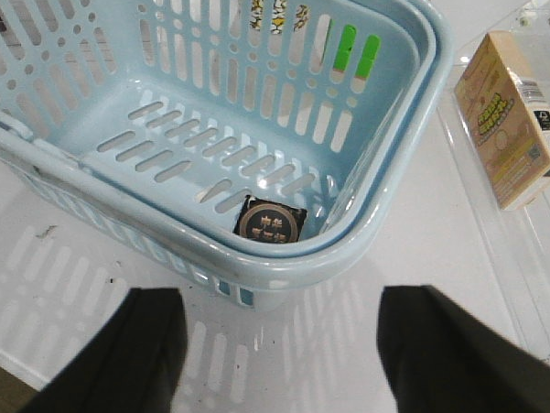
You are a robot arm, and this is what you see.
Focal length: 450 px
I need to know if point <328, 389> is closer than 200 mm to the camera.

No.

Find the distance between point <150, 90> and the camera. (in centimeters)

The depth is 47 cm.

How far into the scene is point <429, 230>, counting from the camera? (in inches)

17 in.

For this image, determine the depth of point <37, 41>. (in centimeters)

36 cm or so.

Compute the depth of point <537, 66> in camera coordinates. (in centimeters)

Roughly 43 cm from the viewpoint.

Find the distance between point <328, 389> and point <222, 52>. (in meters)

My estimate is 0.30 m.

